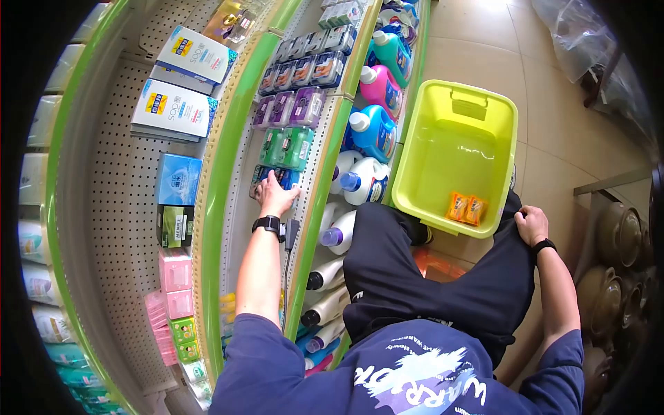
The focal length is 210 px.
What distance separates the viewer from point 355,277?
1.526 feet

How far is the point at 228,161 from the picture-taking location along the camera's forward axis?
0.894ft

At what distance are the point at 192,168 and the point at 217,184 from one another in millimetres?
69

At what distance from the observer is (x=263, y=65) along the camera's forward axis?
256mm

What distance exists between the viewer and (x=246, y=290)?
0.32 m

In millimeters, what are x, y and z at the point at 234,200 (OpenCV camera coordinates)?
(-387, -59, 689)

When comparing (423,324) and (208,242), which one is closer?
(208,242)

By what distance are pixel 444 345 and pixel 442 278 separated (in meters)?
0.47

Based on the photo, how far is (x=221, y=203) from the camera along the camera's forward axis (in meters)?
0.28

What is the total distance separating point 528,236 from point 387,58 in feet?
2.44

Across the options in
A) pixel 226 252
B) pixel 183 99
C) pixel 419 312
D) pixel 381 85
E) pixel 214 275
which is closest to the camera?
pixel 183 99

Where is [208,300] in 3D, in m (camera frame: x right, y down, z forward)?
(-0.243, 0.151, 0.307)

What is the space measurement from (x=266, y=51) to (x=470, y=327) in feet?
1.99

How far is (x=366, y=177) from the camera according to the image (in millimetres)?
672

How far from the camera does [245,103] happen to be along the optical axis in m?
0.26

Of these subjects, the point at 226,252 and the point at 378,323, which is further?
the point at 226,252

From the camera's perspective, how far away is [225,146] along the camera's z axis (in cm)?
26.6

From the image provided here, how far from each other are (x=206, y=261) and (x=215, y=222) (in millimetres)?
71

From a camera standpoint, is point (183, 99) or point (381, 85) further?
point (381, 85)

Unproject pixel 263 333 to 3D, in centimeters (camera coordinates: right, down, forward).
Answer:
(-10.8, 15.8, 24.3)

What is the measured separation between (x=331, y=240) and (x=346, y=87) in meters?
0.45

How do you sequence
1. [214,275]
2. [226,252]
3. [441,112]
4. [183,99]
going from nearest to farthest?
[183,99] → [214,275] → [226,252] → [441,112]

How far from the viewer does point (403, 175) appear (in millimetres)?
683
